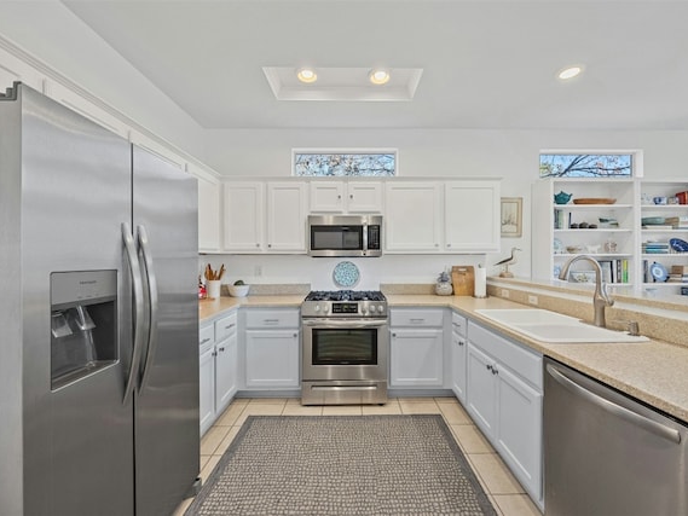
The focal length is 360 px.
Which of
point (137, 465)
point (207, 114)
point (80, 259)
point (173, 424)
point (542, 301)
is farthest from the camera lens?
point (207, 114)

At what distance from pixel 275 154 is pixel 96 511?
132 inches

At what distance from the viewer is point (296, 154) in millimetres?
3965

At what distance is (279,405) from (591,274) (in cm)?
347

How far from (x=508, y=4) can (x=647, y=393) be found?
201 centimetres

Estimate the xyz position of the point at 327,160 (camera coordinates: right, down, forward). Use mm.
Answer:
(-184, -1085, 3985)

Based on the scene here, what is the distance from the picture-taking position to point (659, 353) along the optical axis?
57.2 inches

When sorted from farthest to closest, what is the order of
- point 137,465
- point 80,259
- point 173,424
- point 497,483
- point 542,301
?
point 542,301
point 497,483
point 173,424
point 137,465
point 80,259

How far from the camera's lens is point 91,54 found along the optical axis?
2216 mm

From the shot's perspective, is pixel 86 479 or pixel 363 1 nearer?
pixel 86 479

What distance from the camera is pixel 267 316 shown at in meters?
3.20

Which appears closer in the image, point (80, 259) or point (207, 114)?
point (80, 259)

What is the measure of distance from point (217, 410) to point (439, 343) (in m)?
1.88

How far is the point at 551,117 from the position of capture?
3533 millimetres

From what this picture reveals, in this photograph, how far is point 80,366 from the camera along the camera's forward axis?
3.91ft

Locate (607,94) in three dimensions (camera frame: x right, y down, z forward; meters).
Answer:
(2.26, -1.40, 3.00)

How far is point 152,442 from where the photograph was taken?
1504 mm

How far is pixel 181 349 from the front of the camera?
175 cm

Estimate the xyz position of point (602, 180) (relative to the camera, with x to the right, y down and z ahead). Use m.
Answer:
(2.69, -0.80, 3.64)

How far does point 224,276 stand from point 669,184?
16.6ft

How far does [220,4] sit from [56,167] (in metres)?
1.49

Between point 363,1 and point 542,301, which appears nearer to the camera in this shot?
point 363,1

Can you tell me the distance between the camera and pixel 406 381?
3161 mm
